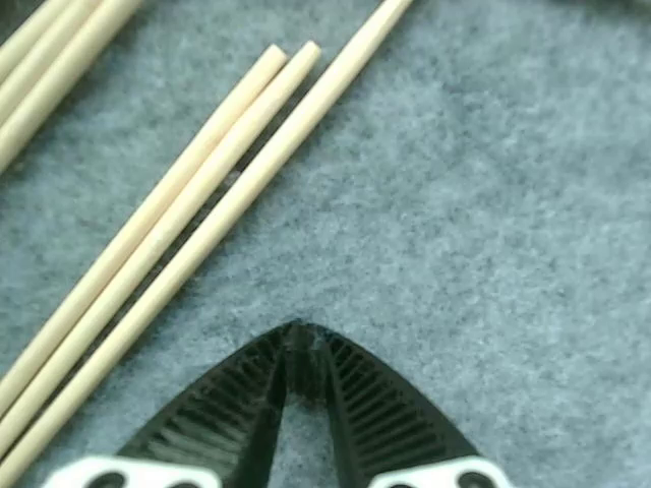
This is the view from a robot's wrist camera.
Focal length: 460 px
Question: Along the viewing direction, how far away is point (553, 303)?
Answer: 112 millimetres

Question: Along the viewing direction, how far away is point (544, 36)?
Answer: 104 millimetres

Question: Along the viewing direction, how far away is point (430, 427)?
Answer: 86 millimetres

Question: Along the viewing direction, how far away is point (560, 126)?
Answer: 106 millimetres

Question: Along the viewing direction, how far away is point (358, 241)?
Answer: 112 millimetres

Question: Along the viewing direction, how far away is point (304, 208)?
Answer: 112 millimetres

